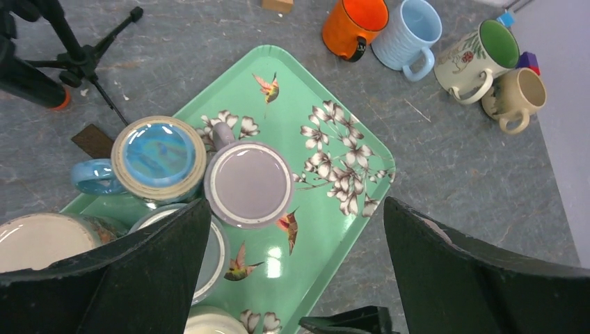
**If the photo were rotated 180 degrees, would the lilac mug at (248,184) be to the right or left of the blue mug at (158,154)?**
Left.

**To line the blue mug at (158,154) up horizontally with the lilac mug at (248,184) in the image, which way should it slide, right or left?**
Right.

